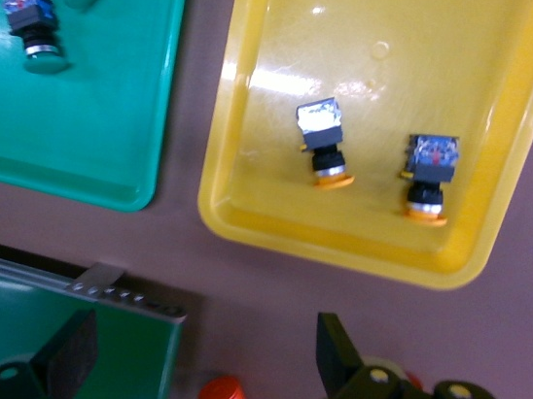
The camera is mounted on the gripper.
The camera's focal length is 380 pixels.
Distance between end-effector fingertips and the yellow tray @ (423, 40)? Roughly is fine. About 304 millimetres
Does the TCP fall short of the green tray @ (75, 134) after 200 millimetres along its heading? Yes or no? Yes
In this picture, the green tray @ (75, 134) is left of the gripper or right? Left
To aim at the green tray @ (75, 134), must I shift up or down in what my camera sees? Up
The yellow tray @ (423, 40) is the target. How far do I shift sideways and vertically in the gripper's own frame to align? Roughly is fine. Right: 178 millimetres, up: 167 millimetres
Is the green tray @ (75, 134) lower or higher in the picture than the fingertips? Higher
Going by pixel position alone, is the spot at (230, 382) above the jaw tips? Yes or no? No
